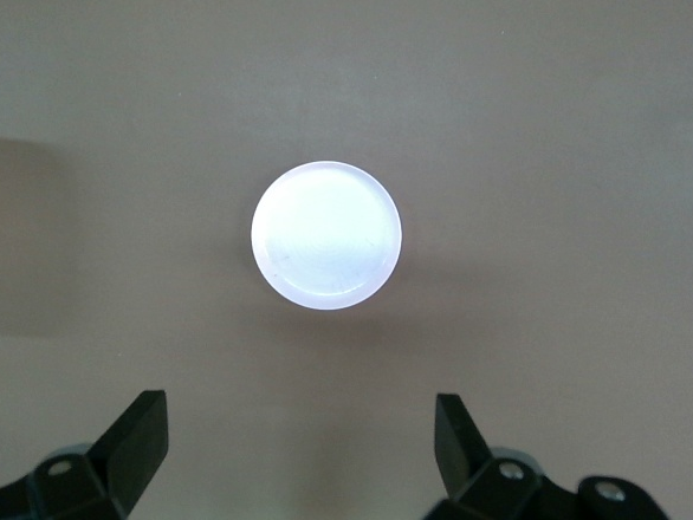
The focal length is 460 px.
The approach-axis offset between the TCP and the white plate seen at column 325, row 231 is 0.413 m.
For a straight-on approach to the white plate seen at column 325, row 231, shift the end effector 0.003 m right and 0.021 m up.
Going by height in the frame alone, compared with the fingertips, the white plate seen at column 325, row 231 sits higher.
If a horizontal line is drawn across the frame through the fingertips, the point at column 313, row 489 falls below it.
